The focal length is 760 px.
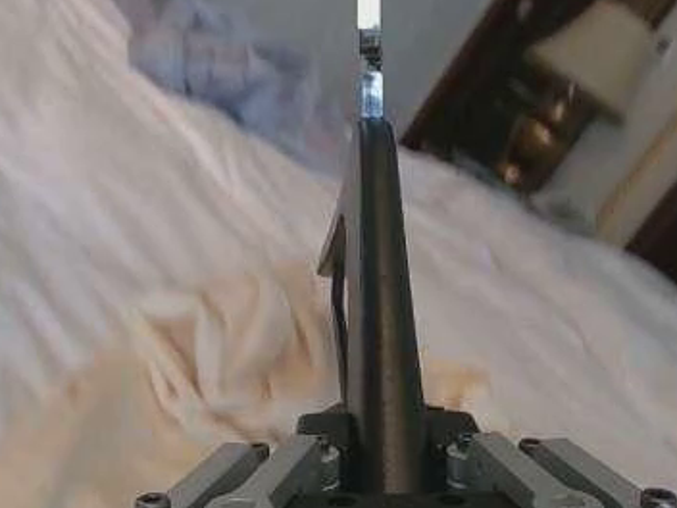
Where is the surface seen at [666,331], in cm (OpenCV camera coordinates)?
(58.6, 13.9, 134.7)

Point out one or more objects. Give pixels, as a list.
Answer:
- hanger [372,247]

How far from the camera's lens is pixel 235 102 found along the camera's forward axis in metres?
1.114

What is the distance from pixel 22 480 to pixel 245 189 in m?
0.548

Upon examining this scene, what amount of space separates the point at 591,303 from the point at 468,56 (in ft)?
9.286

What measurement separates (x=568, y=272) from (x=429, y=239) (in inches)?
12.54

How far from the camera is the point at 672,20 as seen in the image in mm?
2774

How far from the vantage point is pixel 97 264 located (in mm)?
500

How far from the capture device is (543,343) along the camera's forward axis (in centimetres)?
100.1

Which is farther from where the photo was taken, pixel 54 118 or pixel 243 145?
pixel 243 145

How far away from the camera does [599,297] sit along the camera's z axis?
1.301 metres

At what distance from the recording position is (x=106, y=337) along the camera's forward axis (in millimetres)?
435

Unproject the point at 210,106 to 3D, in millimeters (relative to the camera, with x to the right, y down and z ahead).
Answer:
(-183, -211, 1086)

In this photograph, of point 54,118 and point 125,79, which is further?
point 125,79

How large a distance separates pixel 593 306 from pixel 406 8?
9.267 feet

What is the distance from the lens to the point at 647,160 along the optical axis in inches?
103.04

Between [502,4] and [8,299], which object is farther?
[502,4]

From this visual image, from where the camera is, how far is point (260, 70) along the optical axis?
1.094 m
